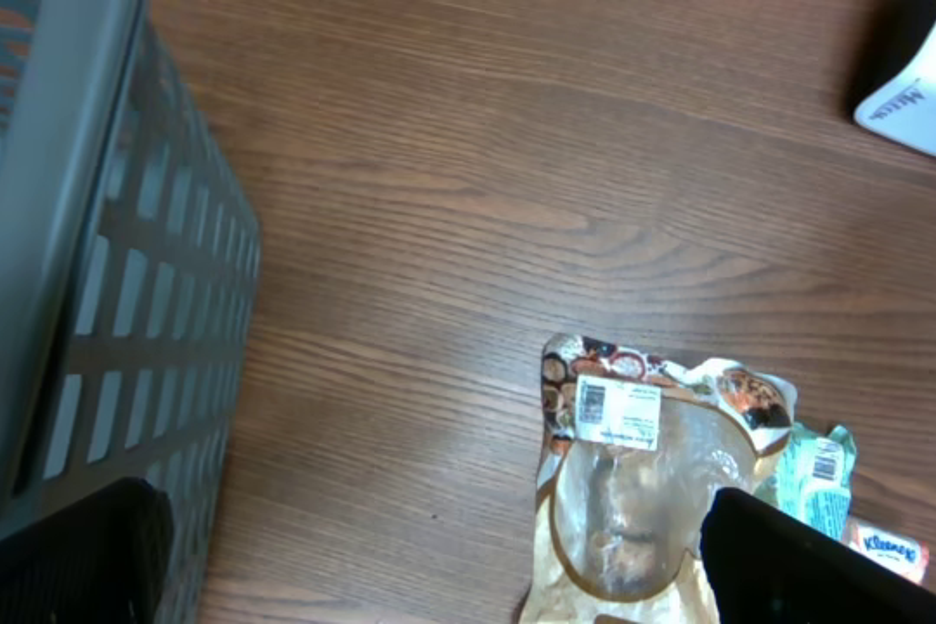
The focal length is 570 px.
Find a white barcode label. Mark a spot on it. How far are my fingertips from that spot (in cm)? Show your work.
Where the fingertips would meet: at (426, 513), depth ~ 9.5 cm
White barcode label: at (616, 404), depth ~ 34.0 cm
Ahead = object depth - fingertip depth = 34.0 - 9.5 = 24.5 cm
Right of the fingertips ~ 11.2 cm
Down from the fingertips ~ 2.1 cm
Straight-line distance = sqrt(ahead**2 + right**2 + down**2) = sqrt(24.5**2 + 11.2**2 + 2.1**2) = 27.0 cm
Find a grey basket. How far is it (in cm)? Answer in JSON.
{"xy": [70, 233], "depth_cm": 10.5}
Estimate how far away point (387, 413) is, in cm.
37.2
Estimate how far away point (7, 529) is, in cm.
10.6
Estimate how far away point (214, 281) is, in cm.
25.4
